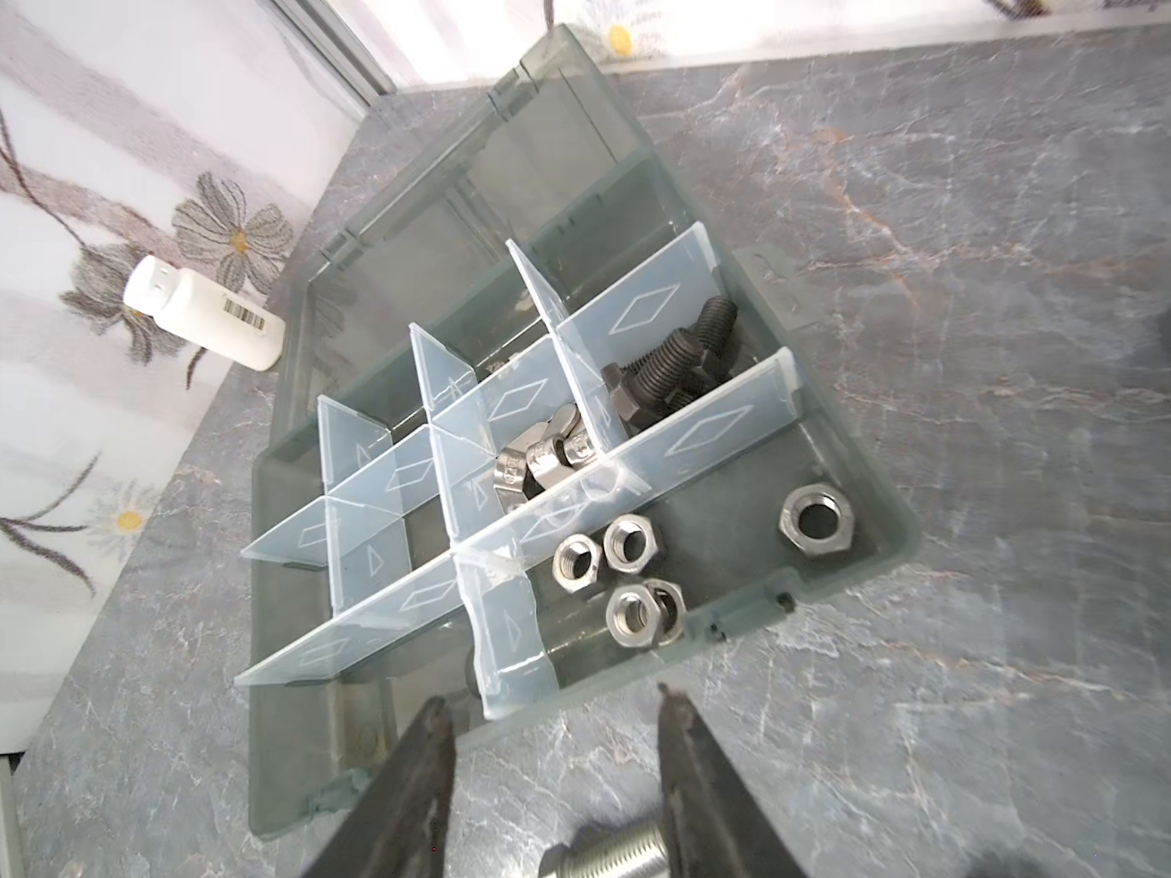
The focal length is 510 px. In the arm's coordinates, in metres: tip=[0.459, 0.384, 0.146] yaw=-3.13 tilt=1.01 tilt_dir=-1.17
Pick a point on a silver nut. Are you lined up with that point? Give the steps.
Silver nut: at (818, 517)
Going straight down, the gripper lands at: (725, 706)
Offset right in the image ≈ 0.045 m
Offset up in the image ≈ 0.061 m
Image right, in the arm's axes = (cos(yaw), sin(yaw)) = (cos(-3.13), sin(-3.13)) = (-1.000, -0.012)
Image up, in the arm's axes = (-sin(yaw), cos(yaw)) = (0.012, -1.000)
Move = offset right × image right + offset up × image up = 0.045 × (-1.000, -0.012) + 0.061 × (0.012, -1.000) = (-0.044, -0.062) m
Goal = tip + move = (0.459, 0.384) + (-0.044, -0.062) = (0.415, 0.322) m
Length of the move = √((-0.044)² + (-0.062)²) = 0.076 m
Lined up (within 0.02 m)? 0.076 ≥ 0.02, so no
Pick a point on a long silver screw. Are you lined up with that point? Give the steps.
Long silver screw: at (591, 876)
Going straight down, the gripper lands at: (725, 706)
Offset right in the image ≈ -0.053 m
Offset up in the image ≈ -0.052 m
Image right, in the arm's axes = (cos(yaw), sin(yaw)) = (cos(-3.13), sin(-3.13)) = (-1.000, -0.012)
Image up, in the arm's axes = (-sin(yaw), cos(yaw)) = (0.012, -1.000)
Move = offset right × image right + offset up × image up = -0.053 × (-1.000, -0.012) + (-0.052) × (0.012, -1.000) = (0.052, 0.053) m
Goal = tip + move = (0.459, 0.384) + (0.052, 0.053) = (0.511, 0.437) m
Length of the move = √(0.052² + 0.053²) = 0.074 m
Lined up (within 0.02 m)? 0.074 ≥ 0.02, so no
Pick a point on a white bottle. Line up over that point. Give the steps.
White bottle: at (189, 303)
Going straight down, the gripper lands at: (725, 706)
Offset right in the image ≈ -0.346 m
Offset up in the image ≈ 0.259 m
Image right, in the arm's axes = (cos(yaw), sin(yaw)) = (cos(-3.13), sin(-3.13)) = (-1.000, -0.012)
Image up, in the arm's axes = (-sin(yaw), cos(yaw)) = (0.012, -1.000)
Move = offset right × image right + offset up × image up = -0.346 × (-1.000, -0.012) + 0.259 × (0.012, -1.000) = (0.349, -0.255) m
Goal = tip + move = (0.459, 0.384) + (0.349, -0.255) = (0.808, 0.129) m
Length of the move = √(0.349² + (-0.255)²) = 0.432 m
Lined up before the move (within 0.02 m)? 0.432 ≥ 0.02, so no
